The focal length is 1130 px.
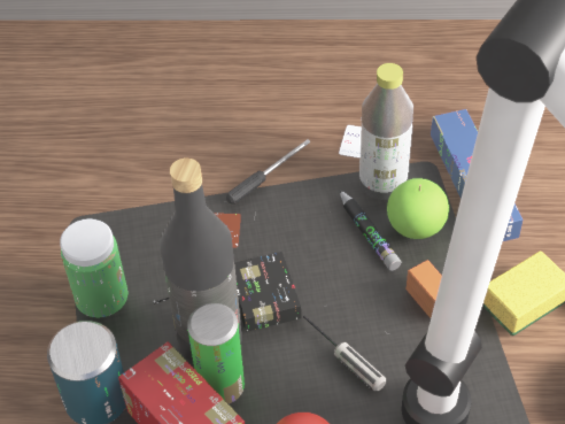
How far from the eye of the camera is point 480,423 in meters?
1.248

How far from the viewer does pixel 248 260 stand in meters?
1.363

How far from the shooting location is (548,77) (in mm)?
780

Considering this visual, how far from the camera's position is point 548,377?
4.211 feet

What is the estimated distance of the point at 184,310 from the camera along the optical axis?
1.224 meters

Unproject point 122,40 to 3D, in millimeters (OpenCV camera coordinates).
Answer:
(-235, -251, 1656)

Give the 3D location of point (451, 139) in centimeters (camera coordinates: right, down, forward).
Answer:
(21.8, -9.3, 146.4)

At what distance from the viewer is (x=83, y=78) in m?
1.609

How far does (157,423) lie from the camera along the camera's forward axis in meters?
1.179

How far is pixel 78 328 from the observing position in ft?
3.970

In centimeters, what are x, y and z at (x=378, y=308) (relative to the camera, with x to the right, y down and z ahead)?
(11.4, 11.5, 134.7)

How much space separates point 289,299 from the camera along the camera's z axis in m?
1.325
